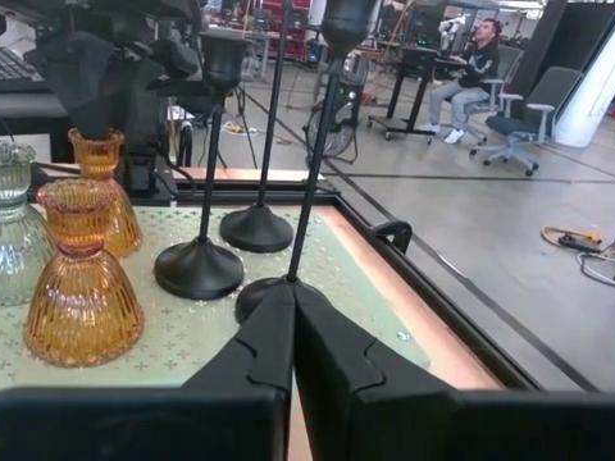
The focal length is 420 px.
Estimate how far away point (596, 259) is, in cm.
295.0
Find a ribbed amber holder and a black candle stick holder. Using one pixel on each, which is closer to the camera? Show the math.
Ribbed amber holder: pixel (86, 315), depth ≈ 22.6 cm
Black candle stick holder: pixel (196, 269), depth ≈ 29.5 cm
Comparison: 22.6 < 29.5
Closer to the camera: ribbed amber holder
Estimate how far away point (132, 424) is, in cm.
3.5
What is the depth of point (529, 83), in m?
4.807
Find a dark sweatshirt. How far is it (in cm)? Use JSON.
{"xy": [481, 58], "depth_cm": 501.1}
